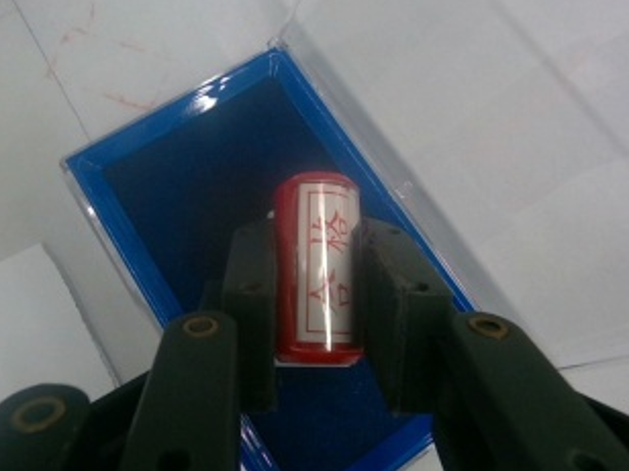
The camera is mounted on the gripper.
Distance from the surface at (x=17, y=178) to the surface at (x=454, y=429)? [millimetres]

Roughly 155 mm.

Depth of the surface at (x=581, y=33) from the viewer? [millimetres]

Roughly 190 mm.

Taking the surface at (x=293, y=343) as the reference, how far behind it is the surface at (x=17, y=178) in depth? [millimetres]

Roughly 59 mm.

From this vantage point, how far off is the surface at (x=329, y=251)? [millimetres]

Roughly 93 mm.

